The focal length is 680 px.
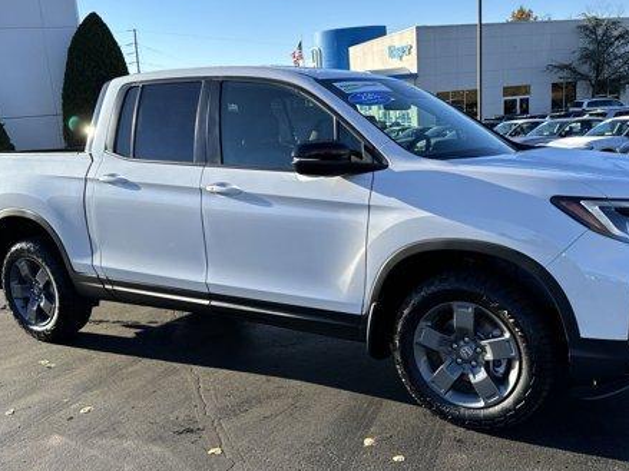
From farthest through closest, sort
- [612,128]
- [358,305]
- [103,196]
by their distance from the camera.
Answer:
1. [612,128]
2. [103,196]
3. [358,305]

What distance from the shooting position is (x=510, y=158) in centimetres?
361

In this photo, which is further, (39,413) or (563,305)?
(39,413)

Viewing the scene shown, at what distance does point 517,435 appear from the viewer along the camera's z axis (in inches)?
137

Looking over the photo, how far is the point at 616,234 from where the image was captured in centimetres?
302

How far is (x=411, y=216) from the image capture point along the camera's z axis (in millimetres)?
3406

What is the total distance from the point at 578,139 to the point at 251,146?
12.9 m

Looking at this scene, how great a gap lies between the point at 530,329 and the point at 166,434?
203cm

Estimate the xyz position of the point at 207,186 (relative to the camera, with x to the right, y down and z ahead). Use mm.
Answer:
(-646, -293, 4104)

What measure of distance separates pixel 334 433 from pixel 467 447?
72 cm

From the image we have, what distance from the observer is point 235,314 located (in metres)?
4.21

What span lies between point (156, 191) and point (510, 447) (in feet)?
8.55

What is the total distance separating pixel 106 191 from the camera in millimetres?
4596

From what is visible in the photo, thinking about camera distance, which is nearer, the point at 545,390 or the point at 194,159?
the point at 545,390

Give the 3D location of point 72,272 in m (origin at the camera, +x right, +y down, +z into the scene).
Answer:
(-1.75, 0.27, 4.95)

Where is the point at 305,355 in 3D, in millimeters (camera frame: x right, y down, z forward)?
(-61, 872, 4872)

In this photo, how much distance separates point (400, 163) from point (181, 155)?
5.08ft

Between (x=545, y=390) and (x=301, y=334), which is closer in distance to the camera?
(x=545, y=390)

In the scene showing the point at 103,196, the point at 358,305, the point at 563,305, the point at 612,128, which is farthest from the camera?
the point at 612,128

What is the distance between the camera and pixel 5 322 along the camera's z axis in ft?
20.2

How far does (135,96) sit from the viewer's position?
470 cm

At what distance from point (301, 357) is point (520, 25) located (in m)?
50.6

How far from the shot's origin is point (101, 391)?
438cm
